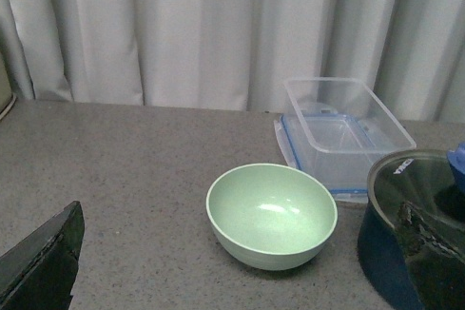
[request] Aligning with the green bowl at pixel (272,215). Lateral correction? Vertical correction, in inches? Round it. Answer in a sentence.
[reply] The lateral and vertical move bringing the gripper in line with the green bowl is 3 inches to the right and 9 inches down.
[request] tcp to the green bowl along the approach axis, how far
Use inches. Round it. Answer in a sentence.
[reply] The green bowl lies ahead of the gripper tips, along the gripper axis, by 10 inches.
